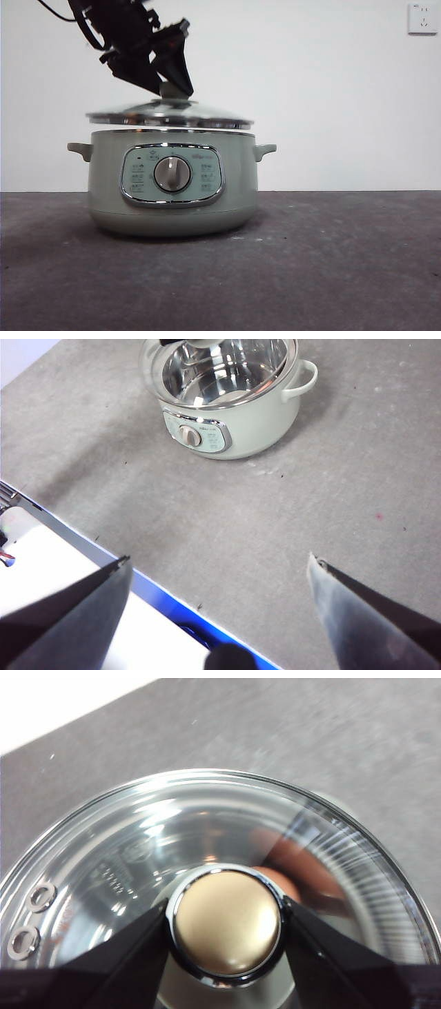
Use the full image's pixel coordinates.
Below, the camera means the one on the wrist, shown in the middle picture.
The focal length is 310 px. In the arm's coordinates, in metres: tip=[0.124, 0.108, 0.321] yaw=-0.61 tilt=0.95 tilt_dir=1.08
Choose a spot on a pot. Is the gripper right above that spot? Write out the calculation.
Pot: pixel (255, 429)
Where the gripper would land: (261, 655)
Offset right in the picture ≈ 0.010 m
Offset up in the picture ≈ 0.302 m
Picture right, in the arm's axes = (cos(yaw), sin(yaw)) = (cos(-0.61), sin(-0.61)) = (0.820, -0.573)
Picture up, in the arm's axes = (-sin(yaw), cos(yaw)) = (0.573, 0.820)
Move = offset right · picture right + offset up · picture up = 0.010 · (0.820, -0.573) + 0.302 · (0.573, 0.820) = (0.181, 0.242) m
Goal = tip + move = (0.124, 0.108) + (0.181, 0.242) = (0.305, 0.350) m
Distance to move = √(0.181² + 0.242²) = 0.302 m
Lined up (within 0.02 m)? 0.302 ≥ 0.02, so no
